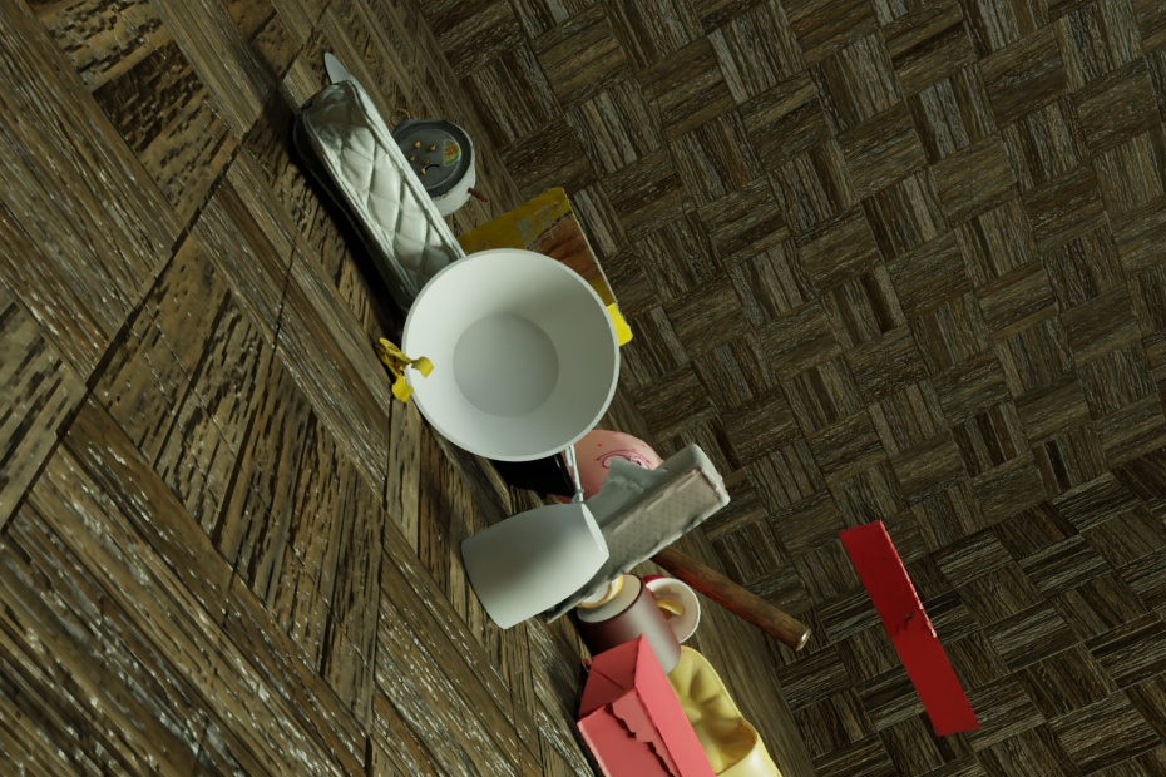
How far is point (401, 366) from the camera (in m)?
0.838
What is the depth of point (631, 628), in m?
1.062
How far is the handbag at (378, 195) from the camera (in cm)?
96.6
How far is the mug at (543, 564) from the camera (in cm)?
83.9
